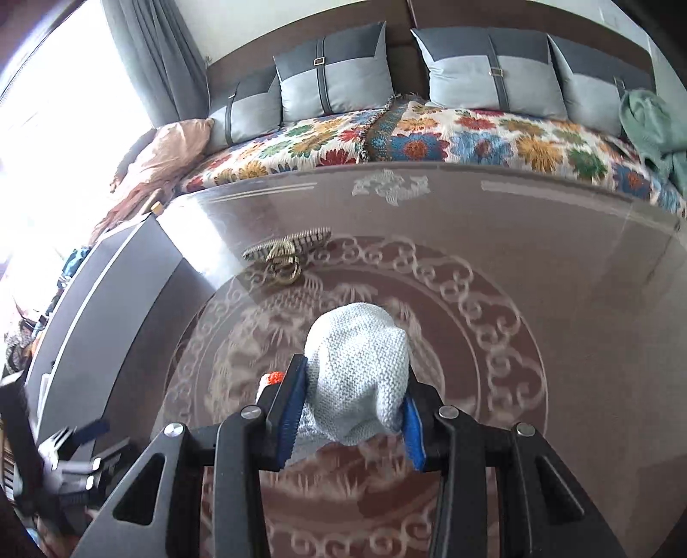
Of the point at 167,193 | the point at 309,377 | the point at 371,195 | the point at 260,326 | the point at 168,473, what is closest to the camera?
the point at 168,473

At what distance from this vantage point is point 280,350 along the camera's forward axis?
22.7 cm

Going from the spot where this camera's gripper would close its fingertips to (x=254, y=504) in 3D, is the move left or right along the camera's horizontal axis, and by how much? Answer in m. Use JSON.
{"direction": "left", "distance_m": 0.022}

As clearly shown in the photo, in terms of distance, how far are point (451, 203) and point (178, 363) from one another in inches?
14.71

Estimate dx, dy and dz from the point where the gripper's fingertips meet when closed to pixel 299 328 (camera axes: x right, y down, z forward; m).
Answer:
(-0.046, -0.006, 0.107)

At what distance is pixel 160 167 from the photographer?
94.7cm

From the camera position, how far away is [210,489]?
14.9cm

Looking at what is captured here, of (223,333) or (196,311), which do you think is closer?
(223,333)

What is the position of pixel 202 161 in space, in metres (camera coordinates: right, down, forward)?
(-0.830, -0.761, 1.194)

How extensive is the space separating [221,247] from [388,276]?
268mm

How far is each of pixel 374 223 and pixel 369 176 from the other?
0.414ft

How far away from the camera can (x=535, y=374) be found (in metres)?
0.153

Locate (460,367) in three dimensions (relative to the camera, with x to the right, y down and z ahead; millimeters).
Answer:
(83, 53, 177)

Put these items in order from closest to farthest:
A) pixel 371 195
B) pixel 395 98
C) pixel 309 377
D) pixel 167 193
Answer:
1. pixel 309 377
2. pixel 371 195
3. pixel 395 98
4. pixel 167 193

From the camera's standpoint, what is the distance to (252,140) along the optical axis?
1.077m

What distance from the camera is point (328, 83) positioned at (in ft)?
2.839

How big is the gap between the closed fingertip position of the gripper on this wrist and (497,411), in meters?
0.112

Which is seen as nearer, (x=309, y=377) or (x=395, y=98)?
(x=309, y=377)

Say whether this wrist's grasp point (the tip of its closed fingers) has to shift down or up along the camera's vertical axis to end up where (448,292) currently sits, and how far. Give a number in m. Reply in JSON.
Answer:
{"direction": "up", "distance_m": 0.039}

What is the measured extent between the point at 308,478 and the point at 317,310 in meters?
0.147

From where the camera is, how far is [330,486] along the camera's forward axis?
5.76 inches

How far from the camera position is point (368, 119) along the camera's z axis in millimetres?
818

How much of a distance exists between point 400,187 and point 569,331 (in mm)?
276

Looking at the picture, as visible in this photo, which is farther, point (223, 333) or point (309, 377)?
point (223, 333)

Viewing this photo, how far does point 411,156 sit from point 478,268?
0.511 meters

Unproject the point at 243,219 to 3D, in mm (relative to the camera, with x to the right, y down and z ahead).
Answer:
(-173, -126, 402)

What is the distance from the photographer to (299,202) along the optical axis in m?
0.380
